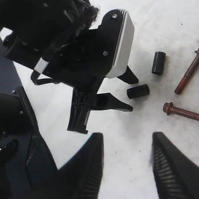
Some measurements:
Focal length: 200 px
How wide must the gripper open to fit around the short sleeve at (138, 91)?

1.8 cm

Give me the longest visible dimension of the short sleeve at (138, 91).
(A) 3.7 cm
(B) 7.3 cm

(A)

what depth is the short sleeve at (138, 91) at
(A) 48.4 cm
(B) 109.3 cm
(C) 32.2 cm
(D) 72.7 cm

(C)

